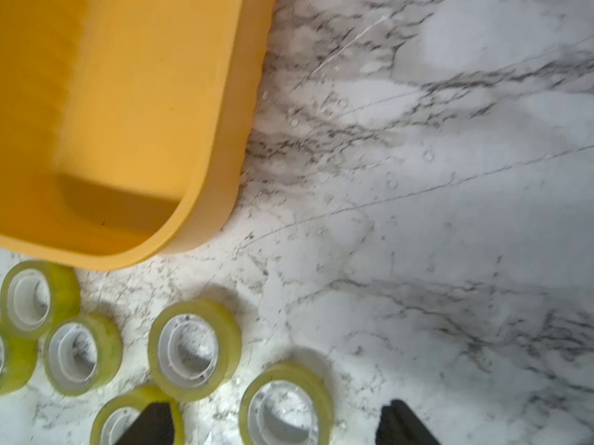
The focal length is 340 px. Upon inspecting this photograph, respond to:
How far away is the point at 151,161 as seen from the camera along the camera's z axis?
21.8 centimetres

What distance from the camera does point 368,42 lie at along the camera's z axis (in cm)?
20.2

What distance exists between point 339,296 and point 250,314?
0.051m

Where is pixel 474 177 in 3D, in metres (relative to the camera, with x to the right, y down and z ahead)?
(0.089, -0.021, 0.180)

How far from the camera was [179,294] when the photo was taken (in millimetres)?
204

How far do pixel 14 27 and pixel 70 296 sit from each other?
15.7 centimetres

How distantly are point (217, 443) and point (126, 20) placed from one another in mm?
261

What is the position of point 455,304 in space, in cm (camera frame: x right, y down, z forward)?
(7.7, 3.8, 17.3)

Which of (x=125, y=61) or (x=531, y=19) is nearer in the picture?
(x=531, y=19)

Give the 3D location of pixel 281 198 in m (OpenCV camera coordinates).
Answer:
(-0.010, -0.013, 0.199)

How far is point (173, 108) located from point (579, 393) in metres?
0.254

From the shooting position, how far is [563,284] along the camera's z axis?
0.542 feet

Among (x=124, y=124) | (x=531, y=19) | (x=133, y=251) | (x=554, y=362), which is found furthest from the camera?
(x=124, y=124)

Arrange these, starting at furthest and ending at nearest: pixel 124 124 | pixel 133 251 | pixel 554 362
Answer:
pixel 124 124, pixel 554 362, pixel 133 251

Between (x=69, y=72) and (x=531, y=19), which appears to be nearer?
(x=531, y=19)

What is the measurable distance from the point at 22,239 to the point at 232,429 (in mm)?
141

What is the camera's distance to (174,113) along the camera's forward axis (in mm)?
219

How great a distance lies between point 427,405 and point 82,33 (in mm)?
306

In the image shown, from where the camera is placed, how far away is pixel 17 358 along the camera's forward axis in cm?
20.6

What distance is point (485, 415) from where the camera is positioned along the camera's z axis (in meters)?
0.163

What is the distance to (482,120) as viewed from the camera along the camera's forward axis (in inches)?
7.23

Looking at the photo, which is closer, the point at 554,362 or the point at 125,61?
the point at 554,362

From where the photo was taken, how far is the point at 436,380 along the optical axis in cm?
17.0
